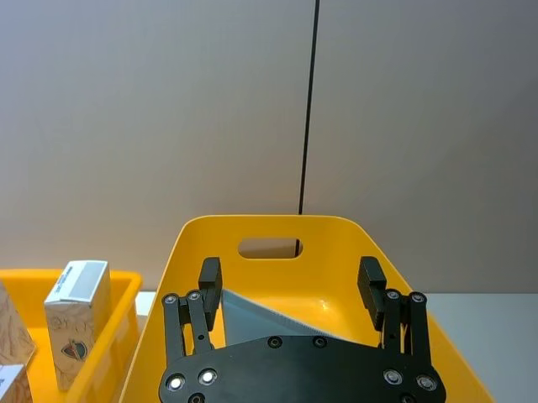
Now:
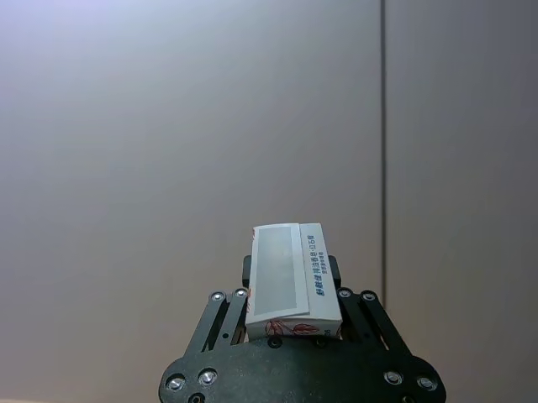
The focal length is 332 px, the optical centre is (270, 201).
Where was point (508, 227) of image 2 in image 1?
[457, 15]
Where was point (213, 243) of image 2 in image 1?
[90, 22]
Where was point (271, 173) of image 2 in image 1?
out of view
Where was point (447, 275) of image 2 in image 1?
[380, 75]
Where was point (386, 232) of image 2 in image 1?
[317, 17]
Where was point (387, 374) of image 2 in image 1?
on the gripper
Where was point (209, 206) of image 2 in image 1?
out of view
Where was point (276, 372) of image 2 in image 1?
on the gripper
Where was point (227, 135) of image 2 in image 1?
out of view
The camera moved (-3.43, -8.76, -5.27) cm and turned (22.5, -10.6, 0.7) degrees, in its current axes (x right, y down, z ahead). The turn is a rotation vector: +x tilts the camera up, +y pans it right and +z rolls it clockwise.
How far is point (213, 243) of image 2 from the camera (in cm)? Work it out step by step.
Match in image 1: (90, 22)
Lens distortion: small
Corrected for the turn = (90, 22) rotated by (-22.5, 10.6, -0.7) degrees = (177, 175)
Disparity in y = 175 - 243 = -68 px
Pixels from centre = 175 - 201 = -26 px
Depth = (focal length * move down - pixels from centre * move ahead) / disparity = (332 * (-8.76) - (-26) * (-5.27)) / (-68) = (-2908.32 - 137.02) / (-68) = -3045.34 / (-68) = 44.8 cm
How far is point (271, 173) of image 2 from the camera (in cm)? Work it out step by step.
Match in image 1: out of view, so can't triangulate
Estimated depth ≈ 43.1 cm
